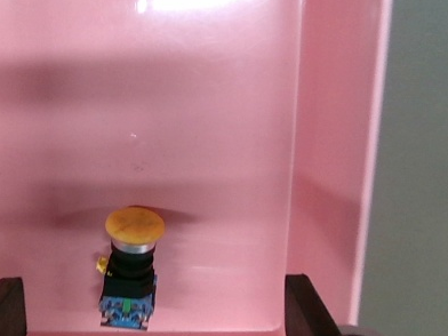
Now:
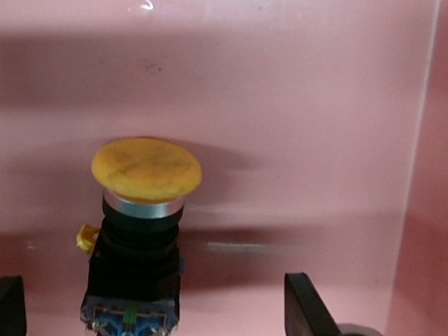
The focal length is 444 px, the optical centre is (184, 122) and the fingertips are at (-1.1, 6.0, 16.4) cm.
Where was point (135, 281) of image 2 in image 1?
[128, 287]
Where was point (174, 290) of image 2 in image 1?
[151, 294]
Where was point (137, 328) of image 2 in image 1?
[131, 315]
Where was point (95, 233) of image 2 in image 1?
[106, 261]
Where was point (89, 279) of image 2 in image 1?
[104, 287]
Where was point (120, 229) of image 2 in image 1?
[120, 259]
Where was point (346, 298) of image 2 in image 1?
[256, 299]
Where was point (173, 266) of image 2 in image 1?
[150, 280]
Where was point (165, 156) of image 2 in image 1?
[144, 218]
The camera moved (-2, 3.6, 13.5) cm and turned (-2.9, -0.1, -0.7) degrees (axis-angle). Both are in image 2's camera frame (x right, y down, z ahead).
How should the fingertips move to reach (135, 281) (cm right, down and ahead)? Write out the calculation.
Same point in image 1: (128, 287)
Lens distortion: small, but the shift is too small to rely on once the turn is undone
Depth ~ 15.9 cm
Right of the camera = (x - centre x) * depth / focal length = (135 - 184) * 15.9 / 444 = -1.8 cm
Down from the camera = (y - centre y) * depth / focal length = (281 - 122) * 15.9 / 444 = 5.7 cm
From the fingertips = (right, down, depth) - fingertips = (-1.8, 5.7, 15.9) - (-1.1, 6.0, 16.4) = (-0.7, -0.3, -0.5) cm
Between the fingers? yes
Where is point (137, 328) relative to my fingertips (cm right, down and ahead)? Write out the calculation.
Same point in image 1: (131, 315)
Lens distortion: small
With the camera's turn undone = (131, 315) rotated by (2.9, 0.1, 0.7) degrees = (131, 288)
Shift in y = 288 - 328 = -40 px
Pixels from centre = 288 - 122 = 166 px
Depth = (focal length * move down - pixels from centre * move ahead) / shift = (444 * 3.6 - 166 * 13.5) / (-40) = (1598.4 - 2241) / (-40) = -642.6 / (-40) = 16.1 cm
Right of the camera = (x - centre x) * depth / focal length = (137 - 184) * 16.1 / 444 = -1.7 cm
Down from the camera = (y - centre y) * depth / focal length = (328 - 122) * 16.1 / 444 = 7.5 cm
From the fingertips = (right, down, depth) - fingertips = (-1.7, 7.5, 16.1) - (-1.1, 6.0, 16.4) = (-0.6, 1.5, -0.3) cm
Between the fingers? maybe
